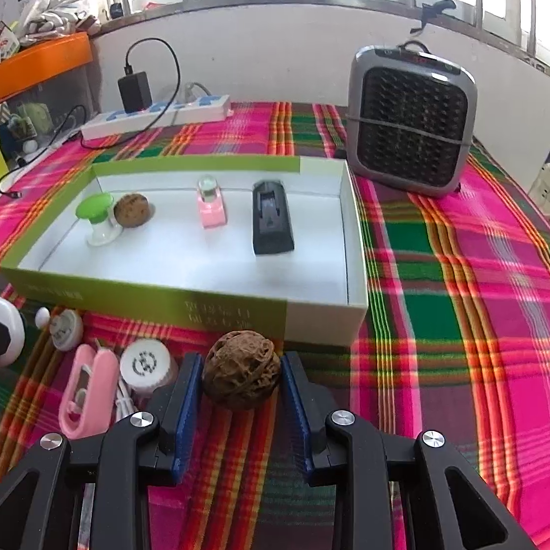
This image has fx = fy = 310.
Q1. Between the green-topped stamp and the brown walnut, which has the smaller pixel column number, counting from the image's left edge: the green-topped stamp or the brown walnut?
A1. The green-topped stamp.

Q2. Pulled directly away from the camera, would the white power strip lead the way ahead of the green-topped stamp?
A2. Yes.

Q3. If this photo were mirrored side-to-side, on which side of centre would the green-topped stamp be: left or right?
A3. Right.

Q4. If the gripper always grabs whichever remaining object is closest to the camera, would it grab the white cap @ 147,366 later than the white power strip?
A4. No.

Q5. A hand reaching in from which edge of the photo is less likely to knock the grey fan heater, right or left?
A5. Left.

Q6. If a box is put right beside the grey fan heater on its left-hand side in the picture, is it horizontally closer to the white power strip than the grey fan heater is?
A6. Yes.

